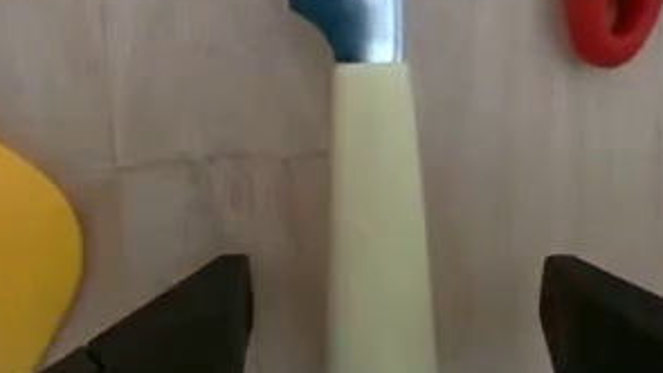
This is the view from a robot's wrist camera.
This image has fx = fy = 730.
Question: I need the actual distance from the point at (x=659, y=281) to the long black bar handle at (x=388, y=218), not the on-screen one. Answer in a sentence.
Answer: I can't answer that: there isn't a long black bar handle in the photo.

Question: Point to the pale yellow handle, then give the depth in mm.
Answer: (x=374, y=270), 97 mm

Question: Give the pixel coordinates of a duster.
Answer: This image doesn't seem to have a duster in it.

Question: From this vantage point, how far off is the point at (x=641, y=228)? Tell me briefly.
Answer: Estimated at 117 mm.

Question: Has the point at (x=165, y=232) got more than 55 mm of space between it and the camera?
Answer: yep

